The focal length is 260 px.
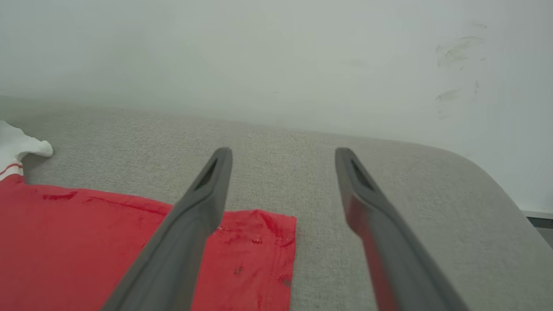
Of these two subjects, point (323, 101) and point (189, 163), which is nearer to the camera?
point (189, 163)

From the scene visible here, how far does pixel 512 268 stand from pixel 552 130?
532 mm

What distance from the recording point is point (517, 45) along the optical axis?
1.528ft

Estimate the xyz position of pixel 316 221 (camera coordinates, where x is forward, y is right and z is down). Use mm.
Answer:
(265, 40, 65)

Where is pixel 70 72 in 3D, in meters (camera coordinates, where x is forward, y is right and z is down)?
(0.606, -0.492, -0.198)

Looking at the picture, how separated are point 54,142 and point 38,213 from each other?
13.3 centimetres

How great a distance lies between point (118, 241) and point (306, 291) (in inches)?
6.35

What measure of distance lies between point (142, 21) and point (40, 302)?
51.6 centimetres

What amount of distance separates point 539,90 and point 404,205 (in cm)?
49.4

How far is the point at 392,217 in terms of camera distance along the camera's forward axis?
7.5cm

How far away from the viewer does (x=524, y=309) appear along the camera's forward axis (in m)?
0.215

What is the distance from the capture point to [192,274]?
0.072m

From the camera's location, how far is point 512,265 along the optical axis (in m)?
0.247

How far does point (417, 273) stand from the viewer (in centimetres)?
6.2

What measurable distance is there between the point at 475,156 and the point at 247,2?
2.049ft

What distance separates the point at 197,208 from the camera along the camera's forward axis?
0.266 feet

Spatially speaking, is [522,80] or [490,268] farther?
[522,80]

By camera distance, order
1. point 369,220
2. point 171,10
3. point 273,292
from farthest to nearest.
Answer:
point 171,10, point 273,292, point 369,220

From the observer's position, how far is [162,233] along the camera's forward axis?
0.238 feet

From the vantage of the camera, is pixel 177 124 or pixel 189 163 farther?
pixel 177 124

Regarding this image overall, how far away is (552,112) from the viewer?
532mm

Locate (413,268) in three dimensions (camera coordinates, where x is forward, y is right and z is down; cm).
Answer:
(6.3, 3.3, 2.7)

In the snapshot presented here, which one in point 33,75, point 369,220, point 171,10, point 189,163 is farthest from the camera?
point 33,75
